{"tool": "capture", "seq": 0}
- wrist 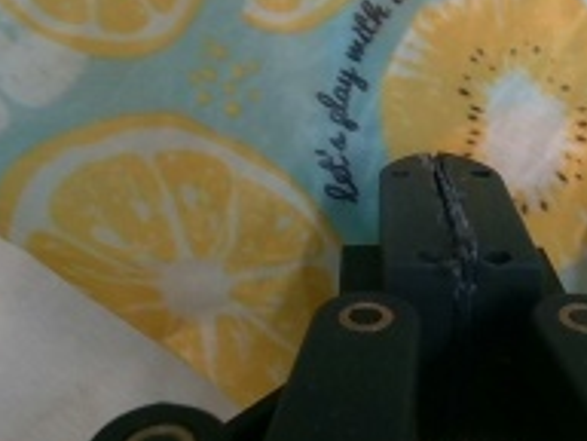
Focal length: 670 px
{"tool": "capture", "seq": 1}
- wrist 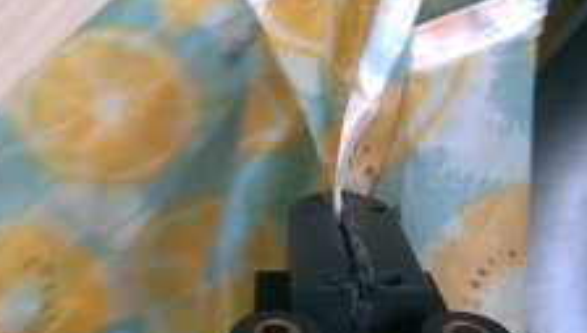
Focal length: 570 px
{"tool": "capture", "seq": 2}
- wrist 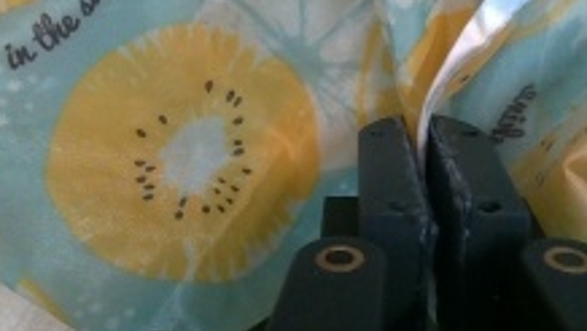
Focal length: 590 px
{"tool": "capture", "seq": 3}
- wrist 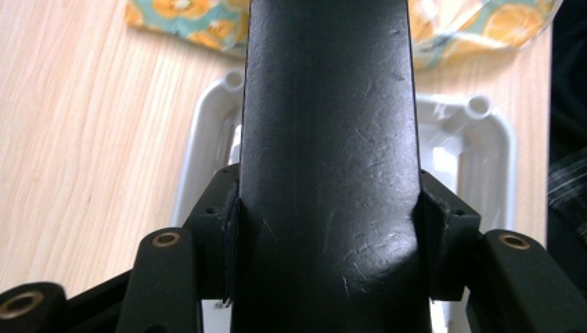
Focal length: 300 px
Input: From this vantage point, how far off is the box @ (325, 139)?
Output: 8.5 centimeters.
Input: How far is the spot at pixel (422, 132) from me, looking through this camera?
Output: 22.6 centimeters.
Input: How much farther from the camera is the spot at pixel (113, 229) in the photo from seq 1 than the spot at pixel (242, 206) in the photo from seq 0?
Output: 6.2 centimeters.
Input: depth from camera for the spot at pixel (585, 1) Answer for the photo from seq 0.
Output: 11.0 centimeters.
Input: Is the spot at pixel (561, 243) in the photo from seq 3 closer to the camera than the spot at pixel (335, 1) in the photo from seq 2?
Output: No.
